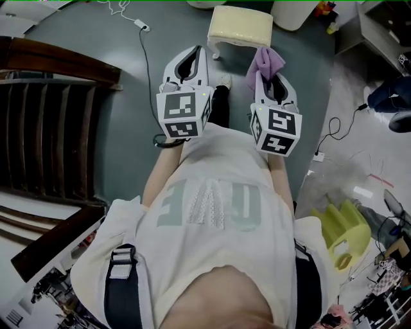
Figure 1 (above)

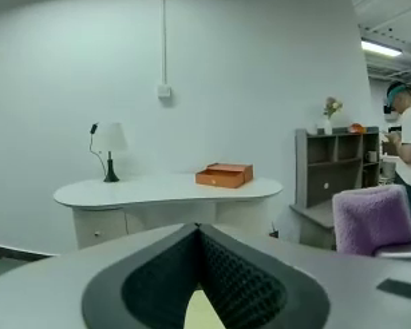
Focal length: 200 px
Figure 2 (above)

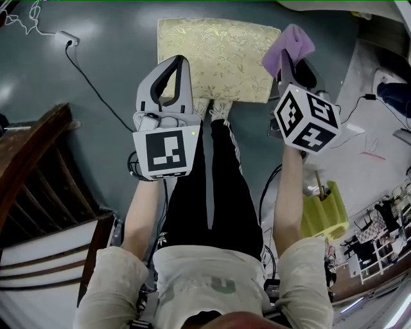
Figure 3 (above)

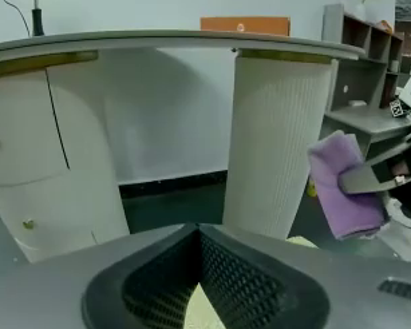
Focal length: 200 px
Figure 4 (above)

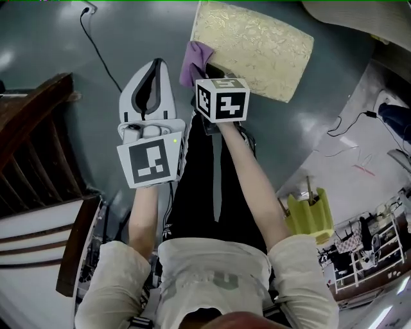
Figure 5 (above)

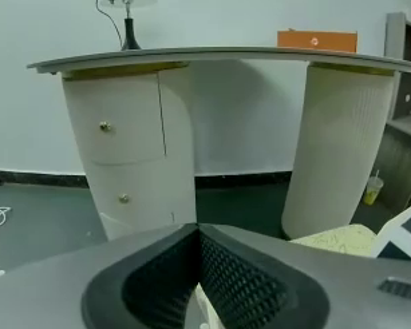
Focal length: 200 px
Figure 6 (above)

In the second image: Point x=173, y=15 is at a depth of 1.2 metres.
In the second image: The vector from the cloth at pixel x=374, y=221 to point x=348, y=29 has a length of 2.3 metres.
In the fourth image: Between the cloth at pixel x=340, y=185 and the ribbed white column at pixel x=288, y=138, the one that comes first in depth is the cloth.
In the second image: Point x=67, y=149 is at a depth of 1.3 metres.
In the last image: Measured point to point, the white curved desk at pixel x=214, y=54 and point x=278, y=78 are 0.6 metres apart.
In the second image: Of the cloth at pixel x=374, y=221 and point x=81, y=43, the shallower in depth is the cloth at pixel x=374, y=221.
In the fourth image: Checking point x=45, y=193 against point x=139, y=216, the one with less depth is point x=45, y=193.
